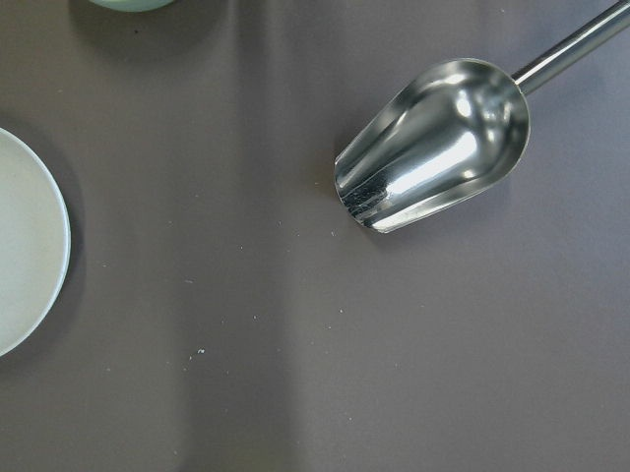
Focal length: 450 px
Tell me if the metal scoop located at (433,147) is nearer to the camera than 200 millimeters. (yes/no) no
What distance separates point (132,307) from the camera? 377 millimeters, roughly.
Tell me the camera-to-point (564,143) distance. Roughly 363 millimeters.
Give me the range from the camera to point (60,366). Maybe 379 millimeters.
